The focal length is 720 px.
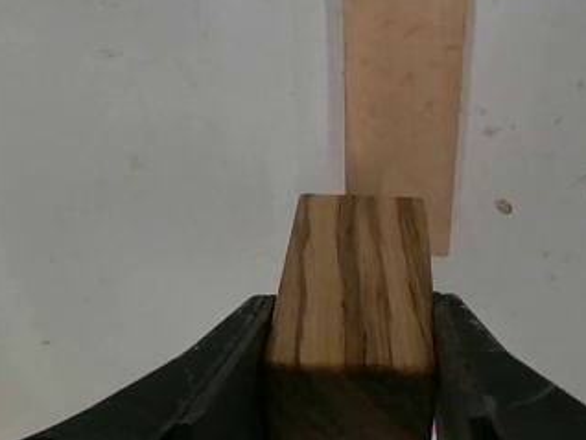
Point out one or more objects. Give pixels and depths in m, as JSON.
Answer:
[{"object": "pale tan flat block", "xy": [406, 72], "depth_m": 0.180}, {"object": "small striped brown block", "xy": [352, 302], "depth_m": 0.134}]

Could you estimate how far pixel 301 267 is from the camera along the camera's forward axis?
14.5cm

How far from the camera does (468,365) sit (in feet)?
0.321

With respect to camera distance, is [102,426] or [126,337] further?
[126,337]

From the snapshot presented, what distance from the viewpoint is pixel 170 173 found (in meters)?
0.227

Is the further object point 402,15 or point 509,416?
point 402,15

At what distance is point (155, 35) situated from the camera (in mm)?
205

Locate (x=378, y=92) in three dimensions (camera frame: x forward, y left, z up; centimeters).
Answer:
(18.4, -2.2, 3.3)

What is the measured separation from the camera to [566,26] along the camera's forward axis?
17.8 centimetres

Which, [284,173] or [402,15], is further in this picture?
[284,173]

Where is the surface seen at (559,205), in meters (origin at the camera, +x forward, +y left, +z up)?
(0.204, -0.078, 0.004)

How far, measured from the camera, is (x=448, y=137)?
18.6 centimetres

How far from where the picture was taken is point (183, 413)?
0.286ft

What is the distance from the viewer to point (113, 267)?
0.251m

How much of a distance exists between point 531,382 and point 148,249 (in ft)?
0.564

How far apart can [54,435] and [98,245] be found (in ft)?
0.559

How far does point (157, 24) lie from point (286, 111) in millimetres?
42

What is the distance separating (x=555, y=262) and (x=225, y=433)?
14.6cm
